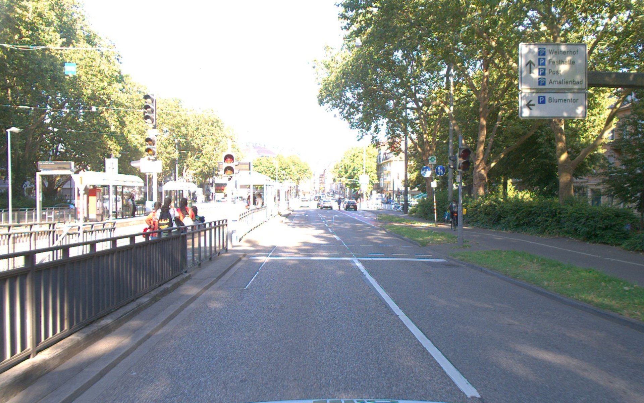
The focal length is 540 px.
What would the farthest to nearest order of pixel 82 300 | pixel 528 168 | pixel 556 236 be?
pixel 528 168 > pixel 556 236 > pixel 82 300

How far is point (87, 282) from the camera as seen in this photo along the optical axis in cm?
593

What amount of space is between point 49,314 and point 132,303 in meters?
2.44

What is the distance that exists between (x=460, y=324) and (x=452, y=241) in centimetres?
1329

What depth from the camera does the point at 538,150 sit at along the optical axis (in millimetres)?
44242

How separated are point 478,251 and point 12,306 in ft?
44.1

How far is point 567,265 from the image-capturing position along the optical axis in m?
11.9

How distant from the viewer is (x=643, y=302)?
802 centimetres

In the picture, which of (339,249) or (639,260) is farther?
(339,249)

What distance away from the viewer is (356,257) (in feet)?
51.2

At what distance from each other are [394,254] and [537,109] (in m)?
5.76

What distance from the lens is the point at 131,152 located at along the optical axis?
2646 inches

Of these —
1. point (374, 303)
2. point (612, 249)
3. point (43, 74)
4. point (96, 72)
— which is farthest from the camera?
point (96, 72)

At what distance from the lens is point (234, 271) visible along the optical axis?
12.4 meters

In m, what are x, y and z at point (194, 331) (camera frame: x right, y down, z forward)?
(-1.64, 1.57, 6.71)

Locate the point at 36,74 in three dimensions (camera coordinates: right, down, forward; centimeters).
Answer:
(-2141, -867, 3984)

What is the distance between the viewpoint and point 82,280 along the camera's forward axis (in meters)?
5.79

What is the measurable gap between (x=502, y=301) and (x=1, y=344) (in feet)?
23.2

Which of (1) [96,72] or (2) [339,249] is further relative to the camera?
(1) [96,72]

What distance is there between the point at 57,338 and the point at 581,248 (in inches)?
600

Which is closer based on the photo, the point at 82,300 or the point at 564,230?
the point at 82,300

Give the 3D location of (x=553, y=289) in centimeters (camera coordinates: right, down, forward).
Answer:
(406, 155, 972)

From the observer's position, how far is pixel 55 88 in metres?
40.1
